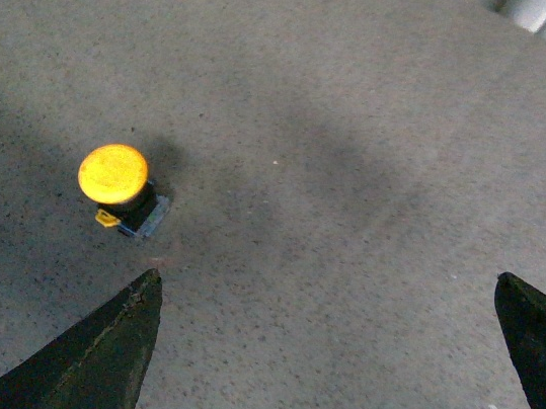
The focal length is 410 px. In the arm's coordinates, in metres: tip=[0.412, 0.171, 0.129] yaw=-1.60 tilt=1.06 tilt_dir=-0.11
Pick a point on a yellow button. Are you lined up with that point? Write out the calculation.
Yellow button: at (111, 175)
Going straight down, the gripper lands at: (264, 367)
Gap right in the picture ≈ -0.092 m
Gap up in the picture ≈ 0.083 m
Picture right, in the arm's axes = (cos(yaw), sin(yaw)) = (cos(-1.60), sin(-1.60)) = (-0.029, -1.000)
Picture up, in the arm's axes = (-sin(yaw), cos(yaw)) = (1.000, -0.029)
Move = gap right · picture right + gap up · picture up = -0.092 · (-0.029, -1.000) + 0.083 · (1.000, -0.029) = (0.086, 0.090) m
New position = tip + move = (0.412, 0.171) + (0.086, 0.090) = (0.498, 0.261) m
Distance to move = √(0.086² + 0.090²) = 0.124 m
Lined up (within 0.02 m)? 0.124 ≥ 0.02, so no
